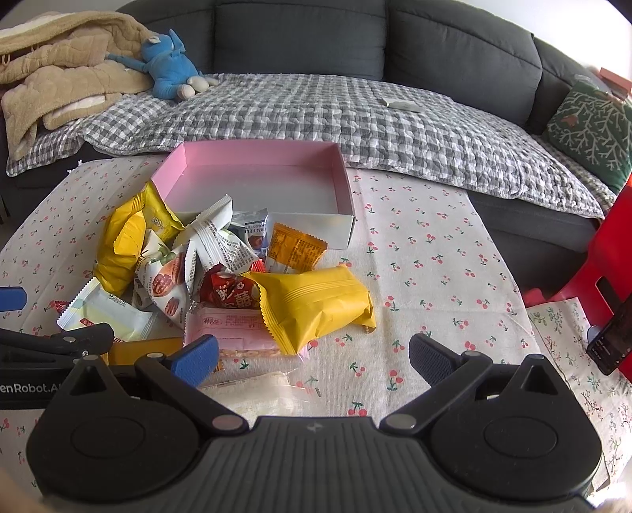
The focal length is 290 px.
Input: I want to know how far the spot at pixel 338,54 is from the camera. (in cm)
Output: The spot at pixel 338,54 sits about 73.4 cm away.
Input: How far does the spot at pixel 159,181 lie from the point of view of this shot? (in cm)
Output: It's roughly 34.8 cm from the lens.
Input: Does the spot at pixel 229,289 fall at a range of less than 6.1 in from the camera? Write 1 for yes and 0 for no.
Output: 0
